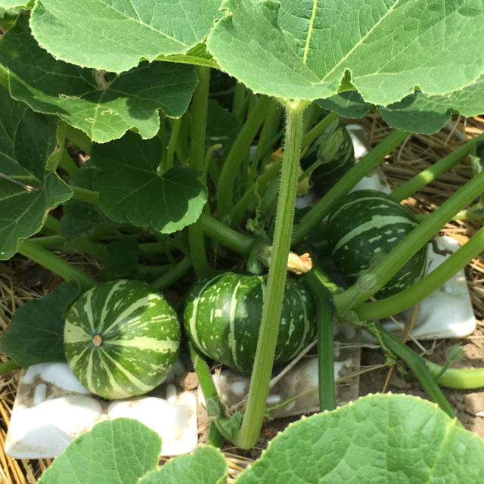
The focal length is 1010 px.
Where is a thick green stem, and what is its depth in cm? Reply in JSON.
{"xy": [273, 282], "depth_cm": 93.2}
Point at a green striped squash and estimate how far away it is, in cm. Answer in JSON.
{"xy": [241, 318], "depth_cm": 113.6}
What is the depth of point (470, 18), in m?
0.885
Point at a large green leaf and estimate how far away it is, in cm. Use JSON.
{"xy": [107, 456], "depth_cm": 86.0}
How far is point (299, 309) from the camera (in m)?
1.156
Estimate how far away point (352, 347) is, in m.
1.237
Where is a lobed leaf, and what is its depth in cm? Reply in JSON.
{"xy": [146, 185], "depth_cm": 111.9}
